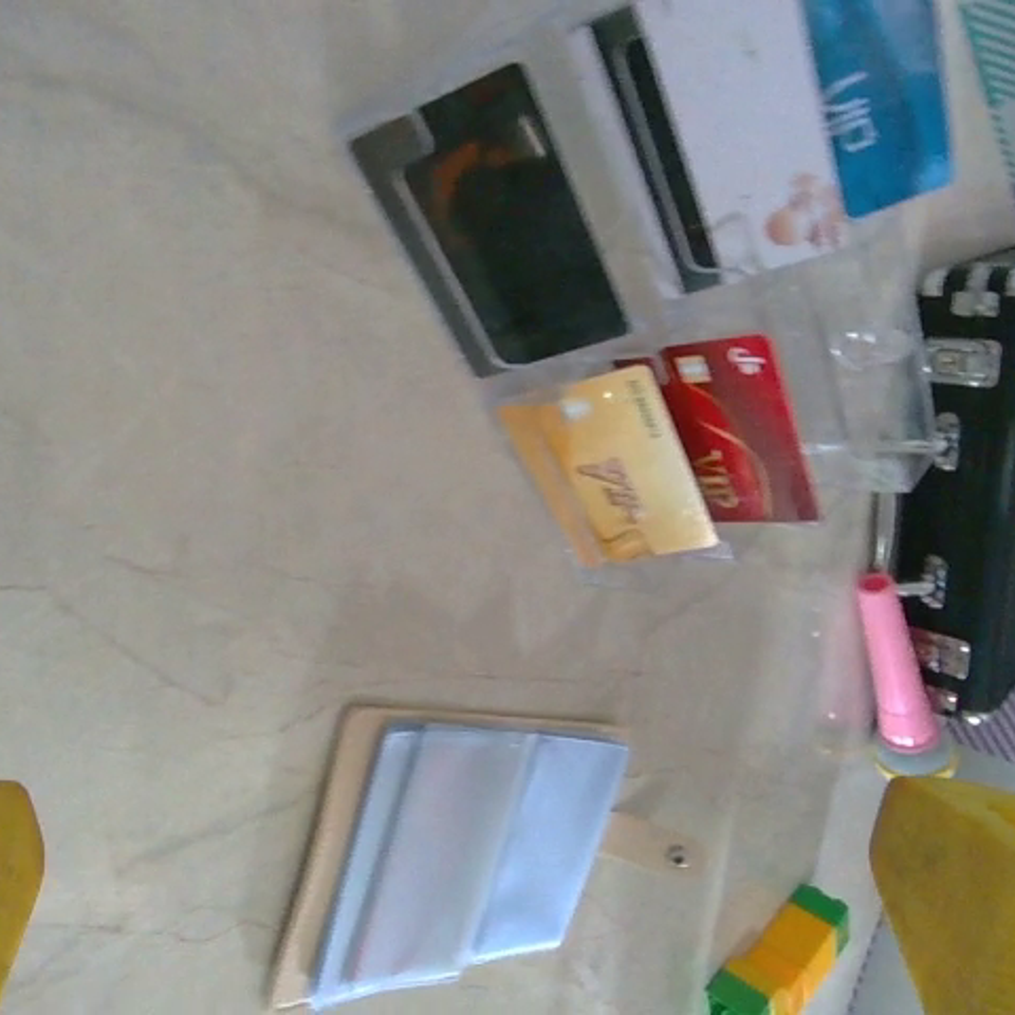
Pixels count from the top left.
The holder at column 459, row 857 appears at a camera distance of 12.1 in.
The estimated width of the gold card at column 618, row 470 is 2.2 in.
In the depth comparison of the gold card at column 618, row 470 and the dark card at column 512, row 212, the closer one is the dark card.
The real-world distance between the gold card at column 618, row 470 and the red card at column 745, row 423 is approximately 1.8 in.
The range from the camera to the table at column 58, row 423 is 7.8 in.
